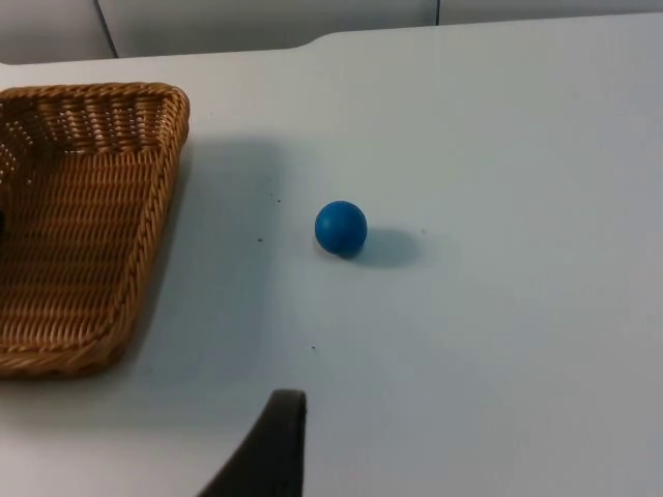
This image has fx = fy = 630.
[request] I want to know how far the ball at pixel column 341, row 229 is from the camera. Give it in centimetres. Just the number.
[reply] 46
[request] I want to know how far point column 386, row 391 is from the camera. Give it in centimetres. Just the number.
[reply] 41
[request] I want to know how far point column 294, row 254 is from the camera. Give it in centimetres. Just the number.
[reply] 49
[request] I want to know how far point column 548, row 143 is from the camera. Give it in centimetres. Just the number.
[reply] 56
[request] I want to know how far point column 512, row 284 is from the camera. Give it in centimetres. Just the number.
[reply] 46
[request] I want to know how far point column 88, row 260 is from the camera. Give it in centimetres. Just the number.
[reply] 49
